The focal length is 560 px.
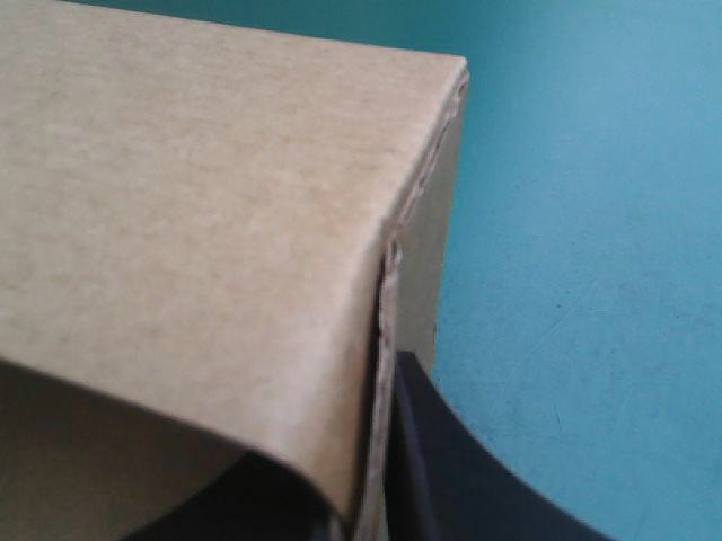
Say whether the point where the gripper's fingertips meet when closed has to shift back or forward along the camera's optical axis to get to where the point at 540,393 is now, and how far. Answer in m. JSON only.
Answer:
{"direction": "forward", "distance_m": 0.122}

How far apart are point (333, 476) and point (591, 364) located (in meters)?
0.210

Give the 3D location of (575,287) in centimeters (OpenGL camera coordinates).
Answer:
(10.4, -2.1, -26.9)

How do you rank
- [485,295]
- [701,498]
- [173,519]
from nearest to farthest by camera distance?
1. [173,519]
2. [701,498]
3. [485,295]

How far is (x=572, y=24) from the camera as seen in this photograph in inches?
14.49

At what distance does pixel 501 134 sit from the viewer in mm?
324

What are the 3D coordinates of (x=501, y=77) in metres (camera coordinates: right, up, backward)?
(0.088, 0.104, -0.349)

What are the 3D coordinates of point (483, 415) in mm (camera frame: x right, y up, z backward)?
(53, -74, -242)

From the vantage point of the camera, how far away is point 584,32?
363mm

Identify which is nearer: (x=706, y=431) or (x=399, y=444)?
(x=399, y=444)

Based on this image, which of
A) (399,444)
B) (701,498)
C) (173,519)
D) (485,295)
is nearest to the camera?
(173,519)

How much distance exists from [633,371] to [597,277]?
0.154ft

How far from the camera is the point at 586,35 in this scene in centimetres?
36.2

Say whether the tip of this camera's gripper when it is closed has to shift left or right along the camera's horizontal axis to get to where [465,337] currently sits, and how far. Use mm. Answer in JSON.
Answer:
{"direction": "right", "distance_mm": 48}

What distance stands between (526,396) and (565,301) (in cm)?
5.1

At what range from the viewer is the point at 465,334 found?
262 mm

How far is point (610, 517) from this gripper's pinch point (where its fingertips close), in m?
0.153

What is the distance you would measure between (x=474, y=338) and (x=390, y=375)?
6.90 inches

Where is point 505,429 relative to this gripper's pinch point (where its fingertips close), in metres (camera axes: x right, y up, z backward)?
(0.061, -0.047, -0.116)

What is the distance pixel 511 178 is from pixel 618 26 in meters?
0.145

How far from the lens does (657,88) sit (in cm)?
33.1

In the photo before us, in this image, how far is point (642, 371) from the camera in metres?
0.245

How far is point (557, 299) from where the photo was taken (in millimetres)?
267

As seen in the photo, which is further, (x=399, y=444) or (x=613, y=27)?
(x=613, y=27)

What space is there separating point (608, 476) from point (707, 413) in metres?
0.051

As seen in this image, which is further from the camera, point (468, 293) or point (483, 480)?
point (468, 293)

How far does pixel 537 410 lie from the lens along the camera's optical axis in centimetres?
24.1
